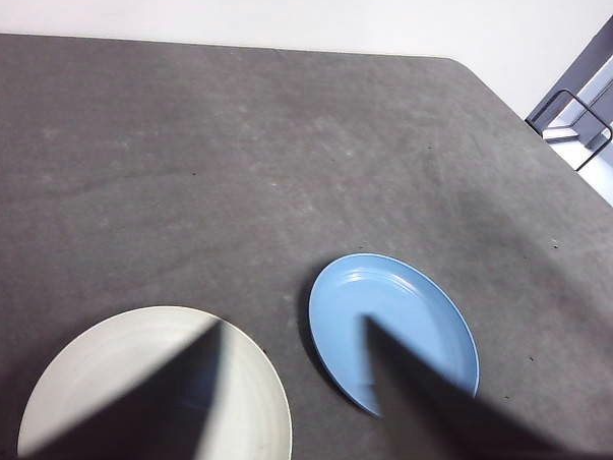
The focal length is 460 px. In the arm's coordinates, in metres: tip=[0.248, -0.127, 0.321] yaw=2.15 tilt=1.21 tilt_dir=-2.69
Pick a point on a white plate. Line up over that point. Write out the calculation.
White plate: at (116, 381)
Going straight down, the gripper lands: below the image
Offset right in the image ≈ -0.065 m
Offset up in the image ≈ 0.124 m
Image right, in the arm's axes = (cos(yaw), sin(yaw)) = (cos(2.15), sin(2.15)) = (-0.547, 0.837)
Image up, in the arm's axes = (-sin(yaw), cos(yaw)) = (-0.837, -0.547)
Move = offset right · image right + offset up · image up = -0.065 · (-0.547, 0.837) + 0.124 · (-0.837, -0.547) = (-0.068, -0.122) m
Target = tip + move = (0.248, -0.127) + (-0.068, -0.122) = (0.180, -0.249) m
Length of the move = √((-0.068)² + (-0.122)²) = 0.140 m
Lined up before the move (within 0.02 m)? 0.140 ≥ 0.02, so no
